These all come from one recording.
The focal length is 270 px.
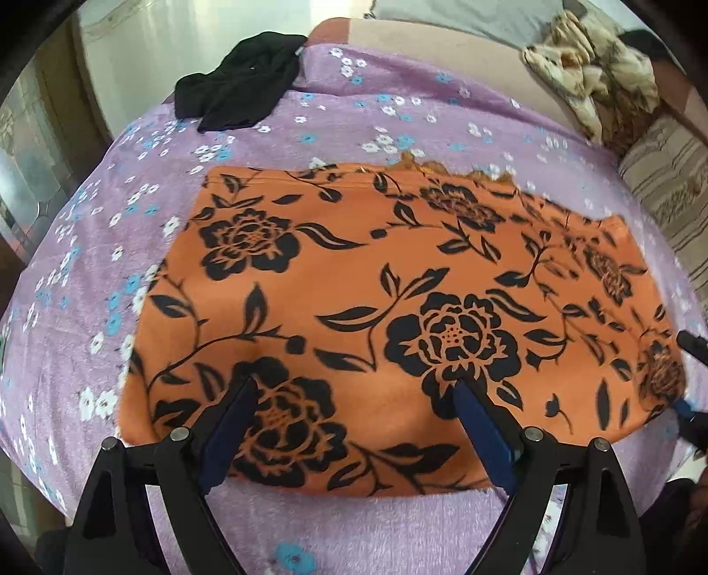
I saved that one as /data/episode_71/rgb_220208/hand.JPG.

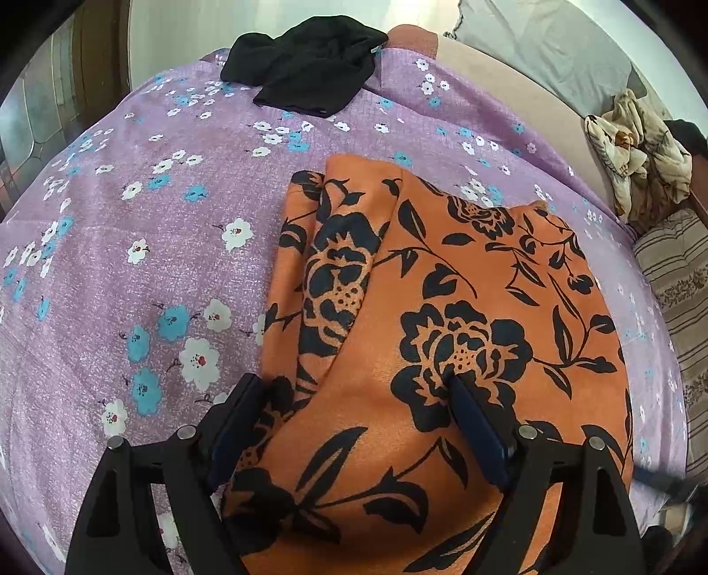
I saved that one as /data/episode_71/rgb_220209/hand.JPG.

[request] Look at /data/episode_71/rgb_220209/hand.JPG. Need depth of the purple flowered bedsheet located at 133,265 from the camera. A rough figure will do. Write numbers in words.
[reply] five inches
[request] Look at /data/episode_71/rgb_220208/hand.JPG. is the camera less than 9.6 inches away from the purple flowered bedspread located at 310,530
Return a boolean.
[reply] true
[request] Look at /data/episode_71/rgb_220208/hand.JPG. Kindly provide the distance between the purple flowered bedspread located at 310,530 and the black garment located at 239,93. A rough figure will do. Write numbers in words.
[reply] twenty-three inches
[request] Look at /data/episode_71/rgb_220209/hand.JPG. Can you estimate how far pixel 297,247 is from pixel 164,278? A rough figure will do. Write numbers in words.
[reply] three inches
